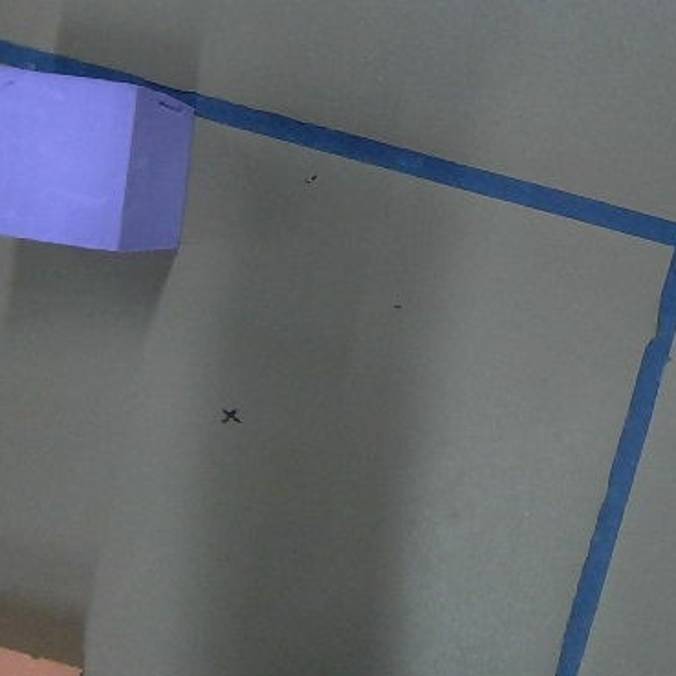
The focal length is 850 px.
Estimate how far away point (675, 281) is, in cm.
35.1
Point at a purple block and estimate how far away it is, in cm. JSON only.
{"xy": [76, 162], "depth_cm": 29.8}
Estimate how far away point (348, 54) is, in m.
0.353
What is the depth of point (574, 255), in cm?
35.2
